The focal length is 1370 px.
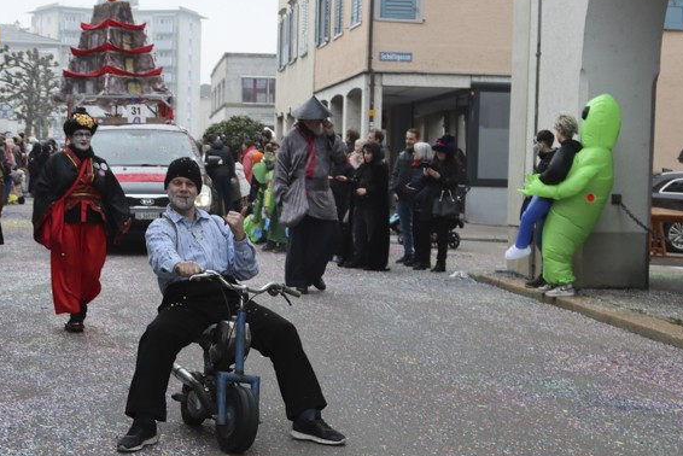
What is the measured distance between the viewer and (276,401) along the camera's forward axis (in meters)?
8.24

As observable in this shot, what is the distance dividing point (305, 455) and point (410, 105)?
1337 inches

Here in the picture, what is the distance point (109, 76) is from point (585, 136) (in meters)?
39.6

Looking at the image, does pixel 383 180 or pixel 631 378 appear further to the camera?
pixel 383 180

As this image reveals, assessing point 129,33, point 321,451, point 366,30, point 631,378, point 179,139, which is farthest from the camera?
point 129,33

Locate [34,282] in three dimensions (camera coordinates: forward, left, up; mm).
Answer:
(14991, 3403, -605)

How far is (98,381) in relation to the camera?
28.2 feet

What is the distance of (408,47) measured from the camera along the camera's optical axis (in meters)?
33.7

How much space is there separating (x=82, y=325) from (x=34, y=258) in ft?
25.7

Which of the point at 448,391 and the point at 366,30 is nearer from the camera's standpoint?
the point at 448,391

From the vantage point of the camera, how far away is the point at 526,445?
7.12 metres

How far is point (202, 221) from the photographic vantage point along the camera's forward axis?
7.41 metres

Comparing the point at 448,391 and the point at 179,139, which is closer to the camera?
the point at 448,391

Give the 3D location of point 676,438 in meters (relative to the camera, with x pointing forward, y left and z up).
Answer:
(7.52, -1.79, -1.13)

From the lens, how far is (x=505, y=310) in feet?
45.5

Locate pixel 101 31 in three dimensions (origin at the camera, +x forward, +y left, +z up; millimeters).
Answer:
(53265, 9339, 7661)

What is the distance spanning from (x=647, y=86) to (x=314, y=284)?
4462mm

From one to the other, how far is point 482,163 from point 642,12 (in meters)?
17.0

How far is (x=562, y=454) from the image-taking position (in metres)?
6.94

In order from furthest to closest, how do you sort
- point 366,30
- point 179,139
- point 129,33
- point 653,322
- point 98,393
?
point 129,33
point 366,30
point 179,139
point 653,322
point 98,393

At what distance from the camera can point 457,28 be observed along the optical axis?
33.7m

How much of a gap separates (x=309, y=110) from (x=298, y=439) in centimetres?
814

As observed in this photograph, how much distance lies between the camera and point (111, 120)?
148 feet
